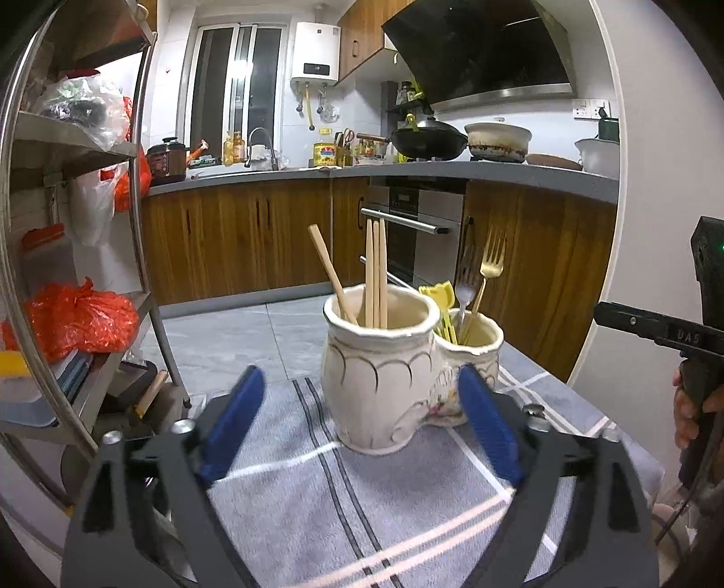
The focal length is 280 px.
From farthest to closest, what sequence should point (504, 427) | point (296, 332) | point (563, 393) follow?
point (296, 332), point (563, 393), point (504, 427)

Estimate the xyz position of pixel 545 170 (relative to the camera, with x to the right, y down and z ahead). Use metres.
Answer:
(0.346, -0.233, 0.391)

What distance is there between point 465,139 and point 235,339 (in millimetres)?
1423

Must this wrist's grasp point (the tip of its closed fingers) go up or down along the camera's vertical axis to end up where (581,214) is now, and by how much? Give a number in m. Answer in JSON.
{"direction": "up", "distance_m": 0.182}

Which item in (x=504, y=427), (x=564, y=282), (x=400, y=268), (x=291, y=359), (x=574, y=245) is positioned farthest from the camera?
(x=291, y=359)

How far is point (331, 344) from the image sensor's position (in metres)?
0.195

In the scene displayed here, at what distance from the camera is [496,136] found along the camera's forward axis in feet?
2.301

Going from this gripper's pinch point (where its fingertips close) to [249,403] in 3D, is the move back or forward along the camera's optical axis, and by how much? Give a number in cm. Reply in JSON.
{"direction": "back", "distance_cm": 3.7}

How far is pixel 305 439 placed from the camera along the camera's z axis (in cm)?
23.3

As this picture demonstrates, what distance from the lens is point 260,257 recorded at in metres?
1.530

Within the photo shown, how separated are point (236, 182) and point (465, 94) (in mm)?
1278

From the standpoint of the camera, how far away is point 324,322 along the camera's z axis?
58.63 inches

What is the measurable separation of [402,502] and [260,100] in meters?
2.413

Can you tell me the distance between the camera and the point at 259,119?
1.747m

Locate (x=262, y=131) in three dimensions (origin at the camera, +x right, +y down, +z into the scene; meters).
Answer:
(-0.695, -1.193, 1.674)

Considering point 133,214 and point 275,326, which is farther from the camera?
point 275,326

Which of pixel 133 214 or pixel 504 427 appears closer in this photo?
pixel 504 427

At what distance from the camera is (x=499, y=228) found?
56.1 cm

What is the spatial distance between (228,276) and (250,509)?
1.515 m

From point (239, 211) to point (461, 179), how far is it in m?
1.177

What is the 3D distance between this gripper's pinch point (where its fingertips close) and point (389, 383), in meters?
0.056

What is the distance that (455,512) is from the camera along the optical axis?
16.1 centimetres

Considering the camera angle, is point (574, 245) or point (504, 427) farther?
point (574, 245)

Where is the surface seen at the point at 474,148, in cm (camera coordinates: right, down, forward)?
(39.3, -50.3, 78.7)

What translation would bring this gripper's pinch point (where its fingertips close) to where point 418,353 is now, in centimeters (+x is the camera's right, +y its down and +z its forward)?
(4.1, 0.4, 5.2)

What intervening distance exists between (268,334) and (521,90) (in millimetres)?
1658

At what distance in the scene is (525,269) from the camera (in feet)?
1.682
